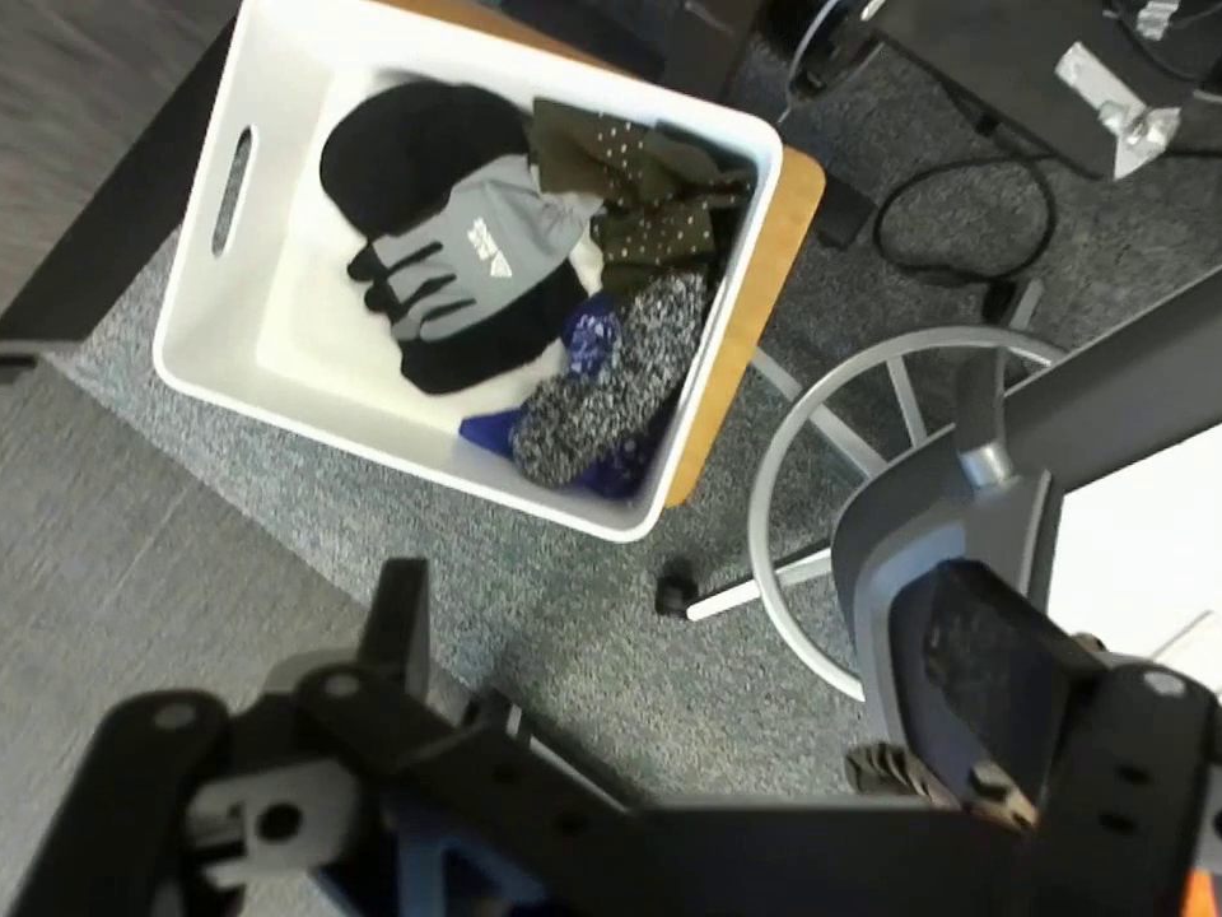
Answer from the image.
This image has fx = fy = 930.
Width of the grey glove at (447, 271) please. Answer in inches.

Just about 3.7 in.

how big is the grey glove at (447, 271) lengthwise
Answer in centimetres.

I make the grey glove at (447, 271) about 17.1 cm.

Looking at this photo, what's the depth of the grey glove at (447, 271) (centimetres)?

Roughly 75.1 cm.

